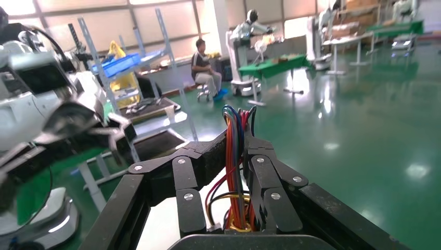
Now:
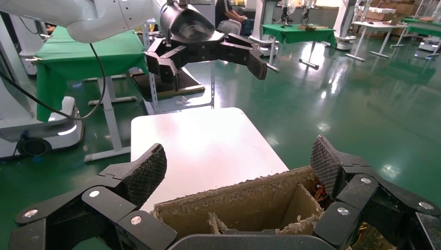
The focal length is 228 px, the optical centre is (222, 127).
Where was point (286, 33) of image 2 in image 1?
[261, 70]
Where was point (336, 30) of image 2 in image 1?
[309, 55]
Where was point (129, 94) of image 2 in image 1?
[123, 167]
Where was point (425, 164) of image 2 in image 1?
out of view
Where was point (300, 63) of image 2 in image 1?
[285, 92]
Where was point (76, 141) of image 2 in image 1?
[71, 233]
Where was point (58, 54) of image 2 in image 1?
hidden
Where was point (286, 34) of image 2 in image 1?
[262, 71]
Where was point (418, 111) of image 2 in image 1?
[415, 107]
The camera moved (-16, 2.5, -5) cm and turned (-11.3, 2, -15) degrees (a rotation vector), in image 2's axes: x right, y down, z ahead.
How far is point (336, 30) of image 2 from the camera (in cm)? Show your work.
Match in image 1: (309, 55)
Lens distortion: small
Corrected for the turn = (309, 55) rotated by (11.3, -2, 15) degrees = (329, 30)
Shift in x = 329 − 336 = -7 px, too small to triangulate
Estimated depth ≈ 572.7 cm
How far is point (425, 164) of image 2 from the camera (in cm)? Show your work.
Match in image 1: out of view, so can't triangulate
Estimated depth ≈ 208.3 cm
